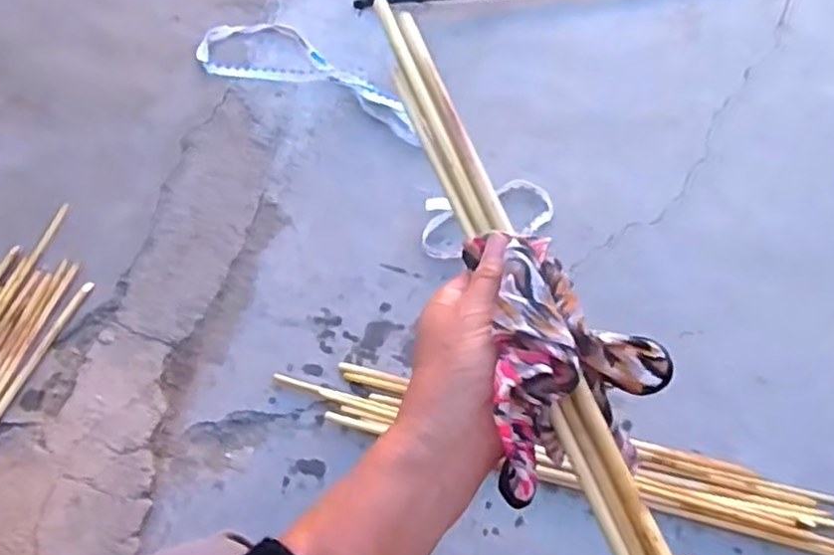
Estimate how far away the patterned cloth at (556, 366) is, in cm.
36.1
